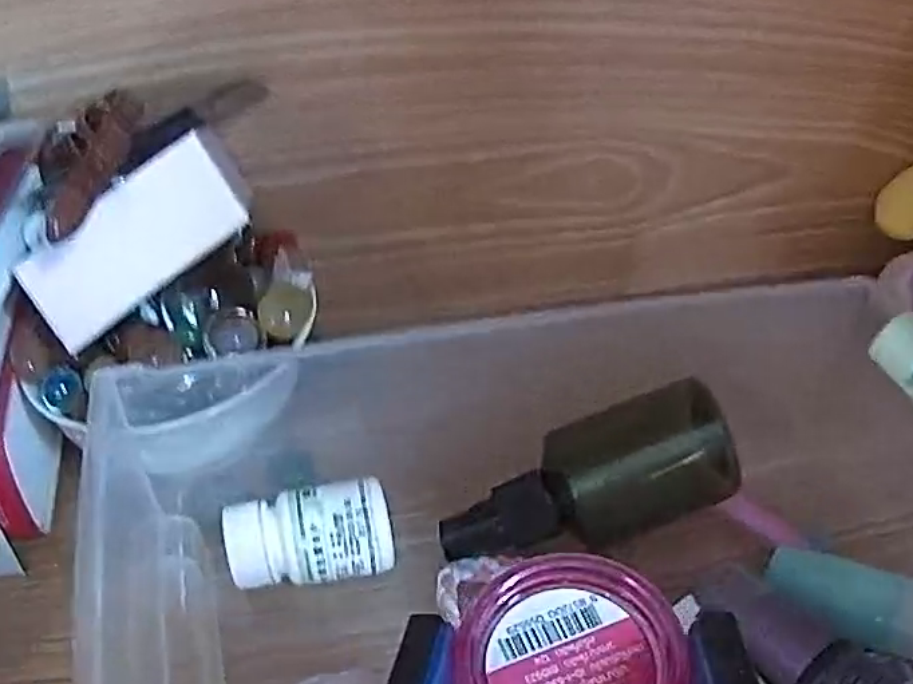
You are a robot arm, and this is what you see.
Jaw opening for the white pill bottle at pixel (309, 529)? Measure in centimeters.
2.8 cm

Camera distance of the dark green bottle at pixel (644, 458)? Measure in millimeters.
248 mm

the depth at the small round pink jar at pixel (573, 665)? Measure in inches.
4.7 in

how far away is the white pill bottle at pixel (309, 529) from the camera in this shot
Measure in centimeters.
22.8 cm

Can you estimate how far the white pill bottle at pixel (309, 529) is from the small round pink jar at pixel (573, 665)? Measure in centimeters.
13.4 cm

